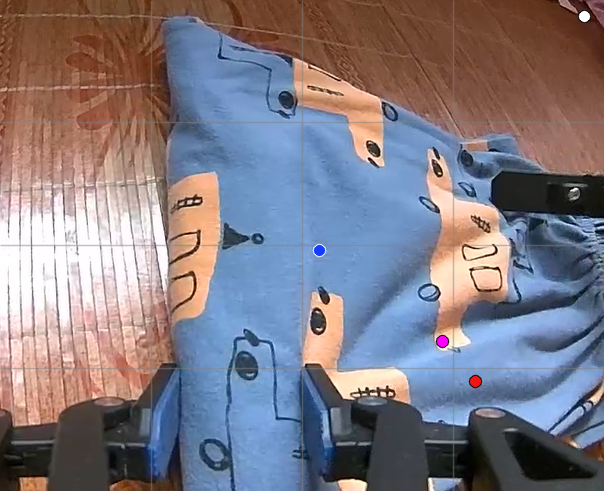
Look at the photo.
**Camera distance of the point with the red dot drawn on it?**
The estimated depth of the point with the red dot drawn on it from the camera is 17.7 cm.

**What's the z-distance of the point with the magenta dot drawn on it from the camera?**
The camera sees the point with the magenta dot drawn on it at a depth of 18.2 cm.

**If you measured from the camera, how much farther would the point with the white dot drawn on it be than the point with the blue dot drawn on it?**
Along the viewing axis, the point with the white dot drawn on it lies beyond the point with the blue dot drawn on it by 52.5 cm.

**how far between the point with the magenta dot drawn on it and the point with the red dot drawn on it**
The distance from the point with the magenta dot drawn on it to the point with the red dot drawn on it is 1.9 cm.

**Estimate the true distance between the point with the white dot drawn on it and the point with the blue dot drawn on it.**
The vector from the point with the white dot drawn on it to the point with the blue dot drawn on it has a length of 76.5 cm.

